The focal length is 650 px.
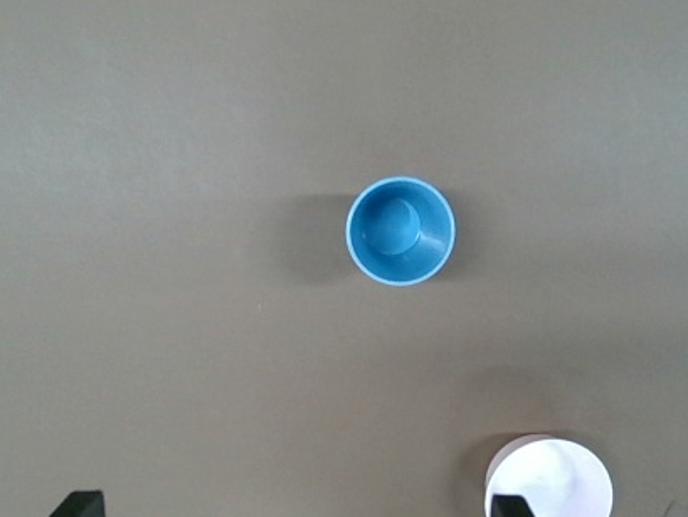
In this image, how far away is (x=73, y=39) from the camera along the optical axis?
58.4cm

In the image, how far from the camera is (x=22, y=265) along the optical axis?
60.0cm

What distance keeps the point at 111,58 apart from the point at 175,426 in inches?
13.59

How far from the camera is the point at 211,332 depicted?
0.611 metres

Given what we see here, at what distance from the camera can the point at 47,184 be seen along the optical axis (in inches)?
23.41

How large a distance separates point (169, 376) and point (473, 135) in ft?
1.188

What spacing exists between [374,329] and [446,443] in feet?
0.440

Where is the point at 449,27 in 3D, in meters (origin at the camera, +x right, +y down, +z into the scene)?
(0.095, -0.206, 0.593)

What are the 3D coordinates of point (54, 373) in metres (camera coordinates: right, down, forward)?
(-0.275, 0.109, 0.610)

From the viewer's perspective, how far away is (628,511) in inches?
25.13

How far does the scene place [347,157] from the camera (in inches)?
23.64

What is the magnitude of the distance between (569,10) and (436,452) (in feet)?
1.400

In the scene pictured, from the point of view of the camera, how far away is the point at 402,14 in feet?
1.939

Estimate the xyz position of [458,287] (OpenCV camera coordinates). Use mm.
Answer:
(107, 27, 614)

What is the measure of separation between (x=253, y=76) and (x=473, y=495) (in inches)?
17.73

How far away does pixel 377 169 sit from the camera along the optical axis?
60.3 centimetres

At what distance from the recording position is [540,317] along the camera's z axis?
0.618 meters

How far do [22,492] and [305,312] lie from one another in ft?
1.079
